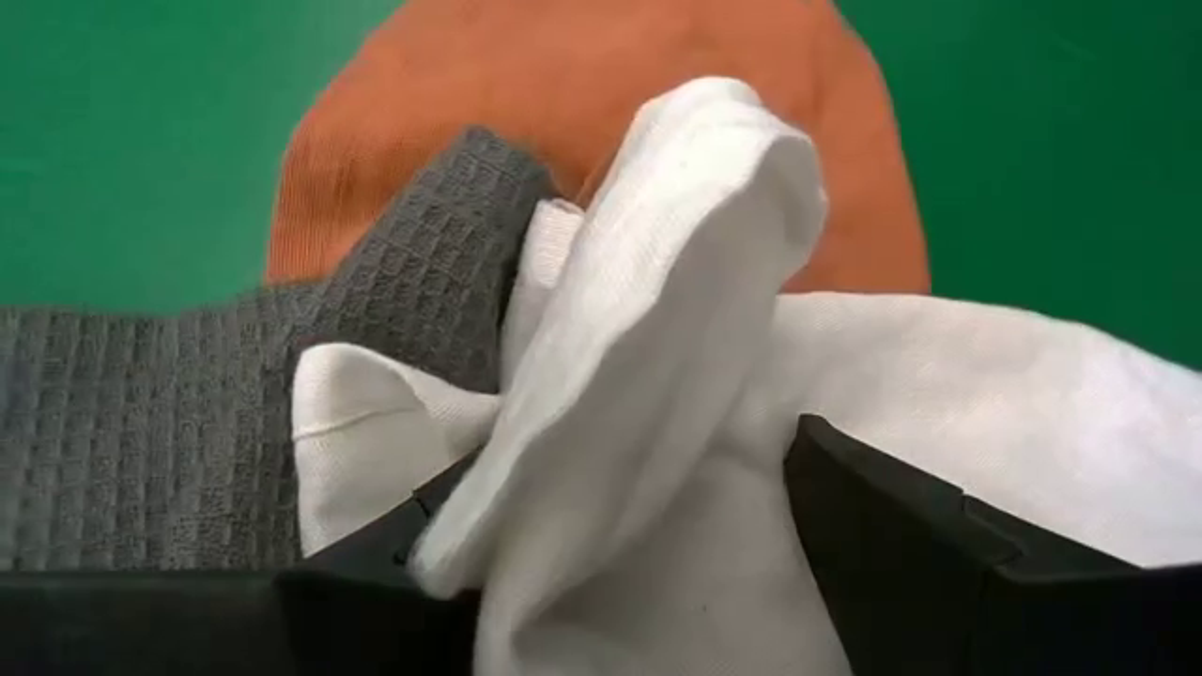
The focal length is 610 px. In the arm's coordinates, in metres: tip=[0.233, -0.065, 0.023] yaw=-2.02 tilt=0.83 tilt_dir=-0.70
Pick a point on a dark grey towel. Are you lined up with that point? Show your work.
Dark grey towel: pixel (169, 432)
Where the gripper would land if lowered vertically: (628, 477)
Gap right in the image ≈ -0.085 m
Gap up in the image ≈ 0.002 m
Image right, in the arm's axes = (cos(yaw), sin(yaw)) = (cos(-2.02), sin(-2.02)) = (-0.434, -0.901)
Image up, in the arm's axes = (-sin(yaw), cos(yaw)) = (0.901, -0.434)
Move = gap right × image right + gap up × image up = -0.085 × (-0.434, -0.901) + 0.002 × (0.901, -0.434) = (0.039, 0.076) m
Goal = tip + move = (0.233, -0.065) + (0.039, 0.076) = (0.272, 0.011) m
Distance to move = √(0.039² + 0.076²) = 0.085 m
Lined up (within 0.02 m)? 0.085 ≥ 0.02, so no
